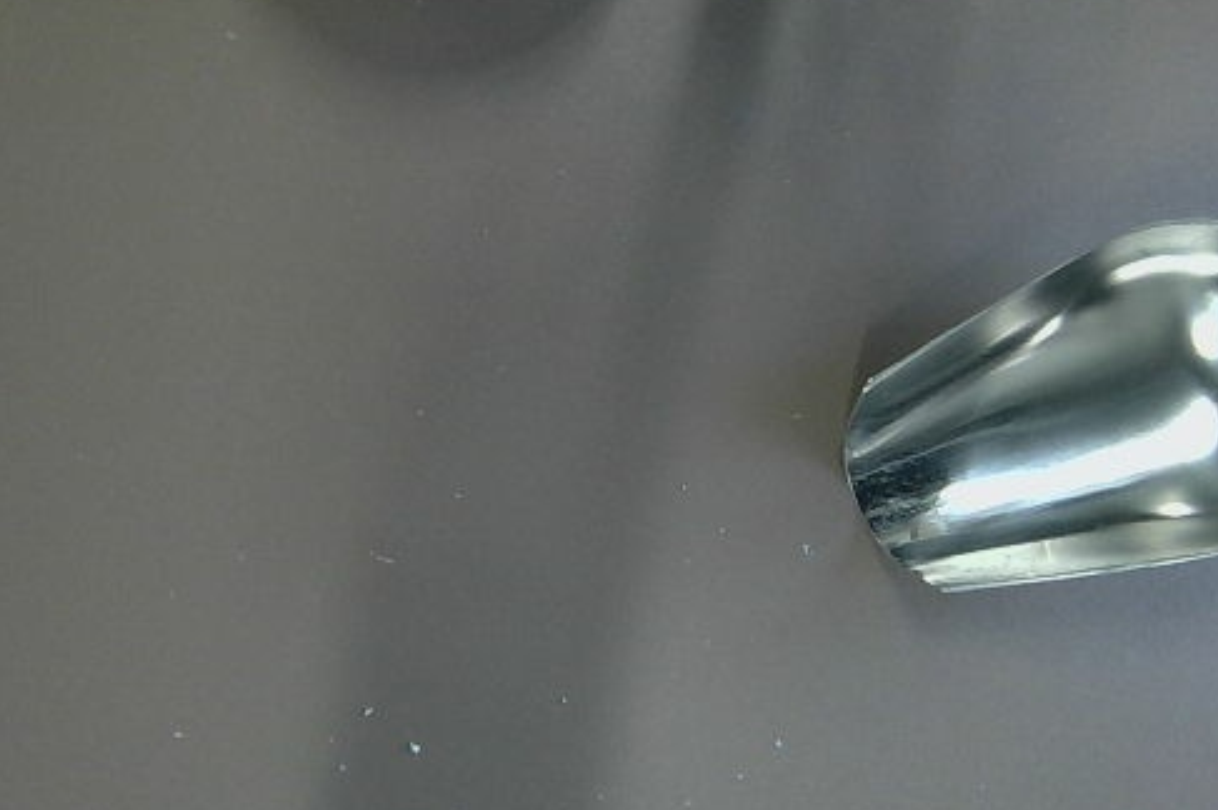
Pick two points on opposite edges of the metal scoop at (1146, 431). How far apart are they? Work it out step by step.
Real span ≈ 9.5 cm
Edges: (1119, 238), (1165, 560)
Apparent span = √((1165 - 1119)² + (560 - 238)²) = 325 px
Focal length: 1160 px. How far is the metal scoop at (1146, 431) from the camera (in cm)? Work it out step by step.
Depth = focal length × real span / apparent span = 1160 × 9.5 / 325 = 33.9 cm
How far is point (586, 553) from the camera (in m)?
0.38
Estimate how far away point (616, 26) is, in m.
0.39
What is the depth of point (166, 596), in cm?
38.4
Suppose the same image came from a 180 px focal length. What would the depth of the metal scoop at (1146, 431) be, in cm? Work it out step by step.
Depth = focal length × real span / apparent span = 180 × 9.5 / 325 = 5.3 cm
